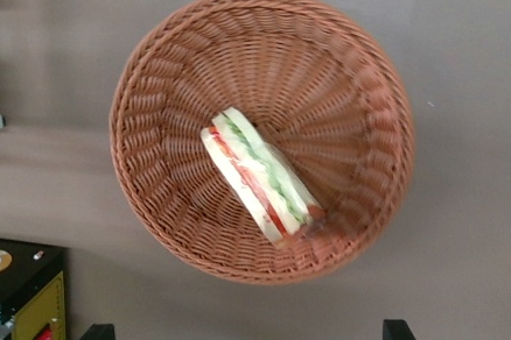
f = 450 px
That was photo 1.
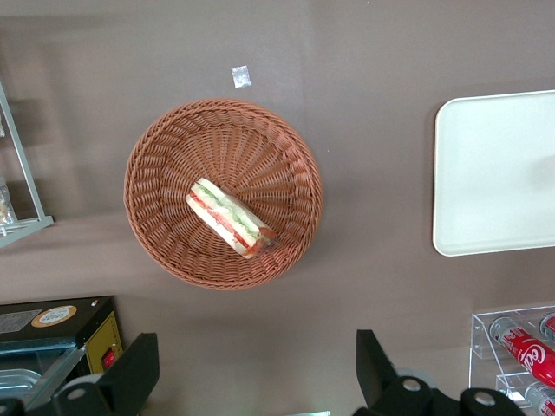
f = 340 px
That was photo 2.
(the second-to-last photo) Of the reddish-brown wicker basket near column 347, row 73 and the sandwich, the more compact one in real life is the sandwich.
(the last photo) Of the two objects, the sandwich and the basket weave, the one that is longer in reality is the basket weave.
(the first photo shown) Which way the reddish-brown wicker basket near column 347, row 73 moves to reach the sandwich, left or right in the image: left.
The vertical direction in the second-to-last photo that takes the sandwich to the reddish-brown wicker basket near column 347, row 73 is up.
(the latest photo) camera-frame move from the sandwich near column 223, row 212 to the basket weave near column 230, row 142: 0.002 m to the right, 0.109 m up and 0.045 m forward
